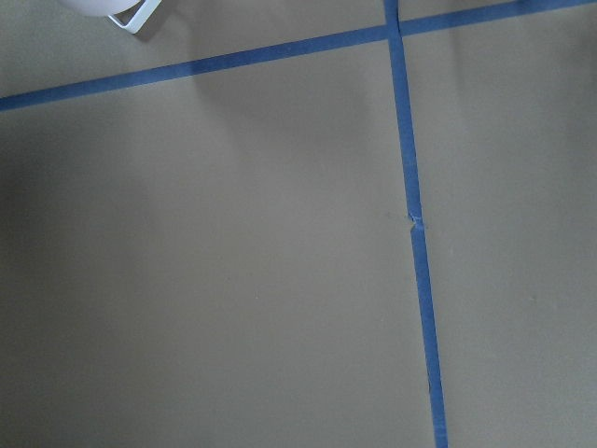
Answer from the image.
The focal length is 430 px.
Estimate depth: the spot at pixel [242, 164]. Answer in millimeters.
Roughly 324 mm from the viewpoint.

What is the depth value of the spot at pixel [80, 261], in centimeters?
34.9 cm, roughly.

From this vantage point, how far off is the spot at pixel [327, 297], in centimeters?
33.5 cm, roughly.

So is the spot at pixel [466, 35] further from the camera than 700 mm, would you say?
no

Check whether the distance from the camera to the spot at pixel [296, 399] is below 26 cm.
no

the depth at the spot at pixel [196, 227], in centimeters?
The camera is 33.5 cm from the spot at pixel [196, 227].

